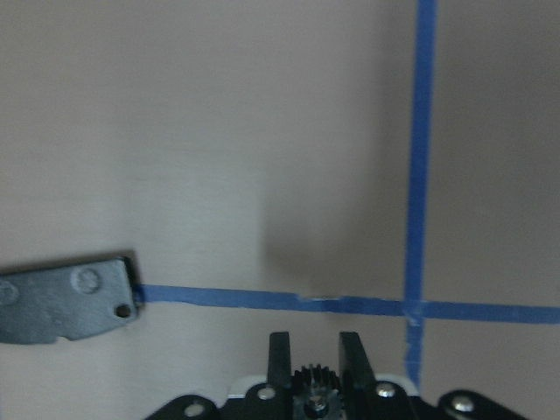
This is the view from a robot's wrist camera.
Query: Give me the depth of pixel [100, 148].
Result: 21.5 cm
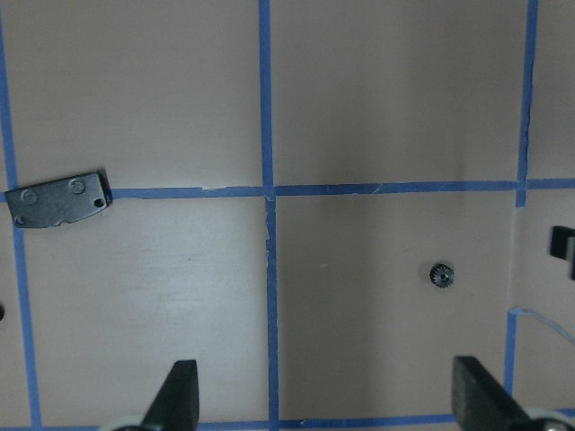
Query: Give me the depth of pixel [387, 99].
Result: 38.7 cm
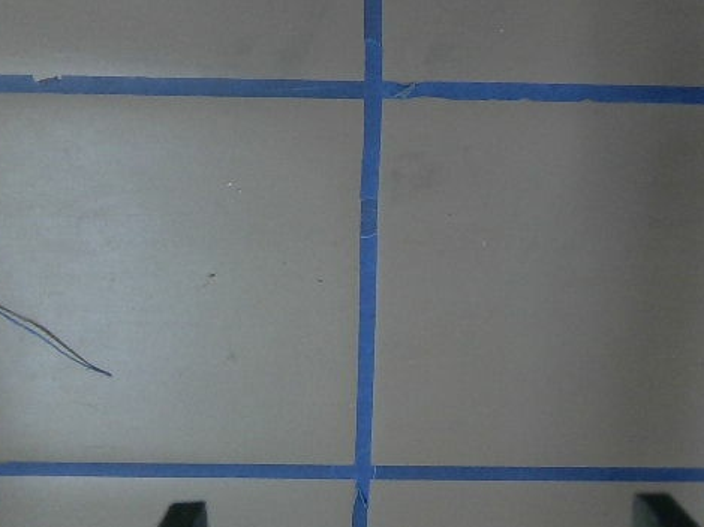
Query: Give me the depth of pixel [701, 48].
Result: 38.8 cm
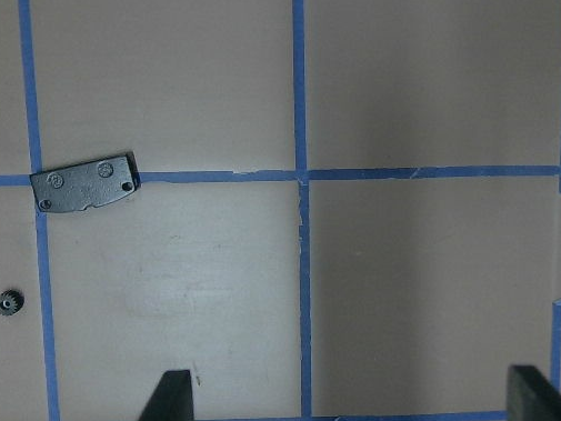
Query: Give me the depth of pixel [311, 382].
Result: 49.9 cm
